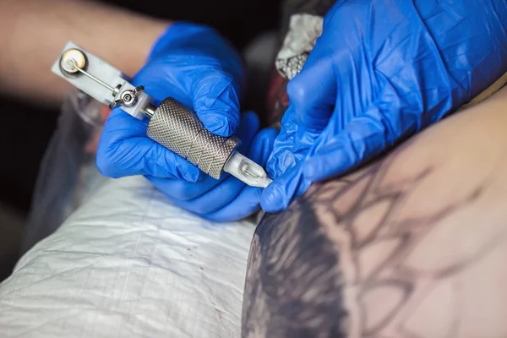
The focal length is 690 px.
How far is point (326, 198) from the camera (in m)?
0.319
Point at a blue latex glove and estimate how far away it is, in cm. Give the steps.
Position in the image: (181, 80)
Endpoints: (118, 177), (223, 40)
Size in the image = √((223 − 118)² + (177 − 40)²) = 173 px
Physical size ≈ 9.5 cm
Depth = focal length × physical size / size in the image = 690 × 9.5 / 173 = 37.9 cm
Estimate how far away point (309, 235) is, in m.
0.310
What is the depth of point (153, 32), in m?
0.473
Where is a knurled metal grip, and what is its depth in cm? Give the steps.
Position in the image: (190, 137)
Endpoints: (154, 113), (226, 161)
Size in the image = √((226 − 154)² + (161 − 113)²) = 87 px
Physical size ≈ 4.4 cm
Depth = focal length × physical size / size in the image = 690 × 4.4 / 87 = 34.9 cm
